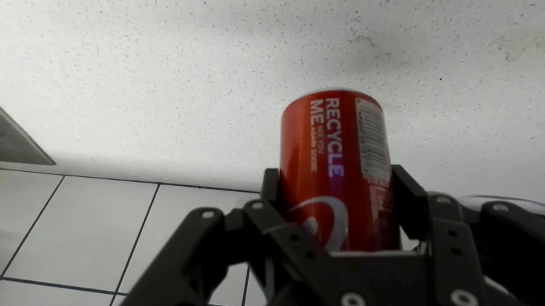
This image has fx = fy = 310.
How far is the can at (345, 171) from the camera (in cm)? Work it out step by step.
True span ≈ 5.2 cm
Edges: (279, 177), (390, 167)
Span in pixels = √((390 - 279)² + (177 - 167)²) = 111 px
Depth = focal length · true span / span in pixels = 310 · 5.2 / 111 = 14.5 cm
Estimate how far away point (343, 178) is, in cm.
13.1
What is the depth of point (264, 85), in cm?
38.2
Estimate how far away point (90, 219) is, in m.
0.579
